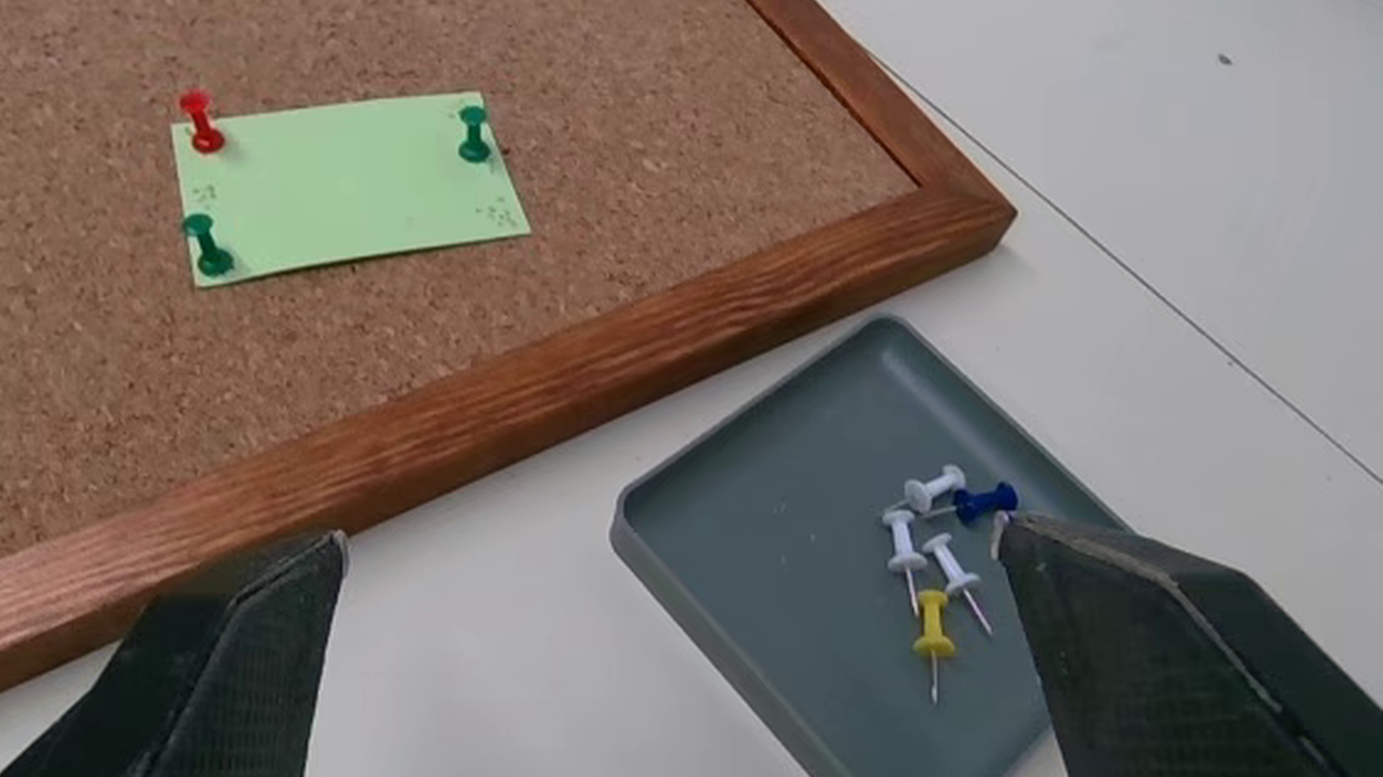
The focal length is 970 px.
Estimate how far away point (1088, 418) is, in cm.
23.5
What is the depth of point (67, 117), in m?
0.226
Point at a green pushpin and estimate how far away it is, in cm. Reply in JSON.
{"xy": [213, 262], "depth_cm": 20.9}
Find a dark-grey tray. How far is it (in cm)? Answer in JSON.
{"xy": [755, 538], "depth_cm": 20.3}
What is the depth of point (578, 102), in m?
0.249
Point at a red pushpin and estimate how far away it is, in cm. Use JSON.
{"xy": [208, 139], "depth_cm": 22.5}
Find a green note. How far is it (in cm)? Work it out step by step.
Location: (329, 183)
Endpoints: (184, 207), (498, 155)
Size in pixels = sqrt((498 - 184)^2 + (207 - 155)^2) = 318 px
True size ≈ 7.4 cm
Depth = focal length * true size / size in pixels = 970 * 7.4 / 318 = 22.6 cm
